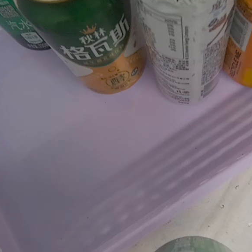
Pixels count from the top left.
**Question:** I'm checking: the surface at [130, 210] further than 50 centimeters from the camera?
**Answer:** no

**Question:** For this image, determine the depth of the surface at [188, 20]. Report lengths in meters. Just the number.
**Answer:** 0.138

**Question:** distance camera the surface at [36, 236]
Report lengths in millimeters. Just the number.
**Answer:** 256

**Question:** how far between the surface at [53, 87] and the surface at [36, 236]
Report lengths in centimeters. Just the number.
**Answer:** 12.1

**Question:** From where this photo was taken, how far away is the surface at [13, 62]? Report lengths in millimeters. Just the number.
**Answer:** 293

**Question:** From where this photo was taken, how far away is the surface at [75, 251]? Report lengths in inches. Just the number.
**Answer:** 9.7

